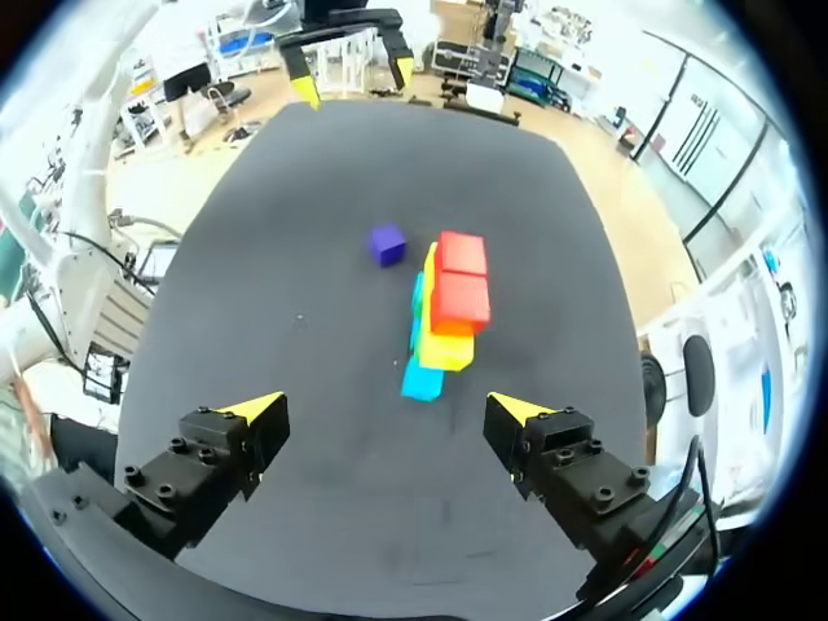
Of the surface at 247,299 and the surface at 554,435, the surface at 247,299 is lower.
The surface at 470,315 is five inches above the table.
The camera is ten inches above the table.
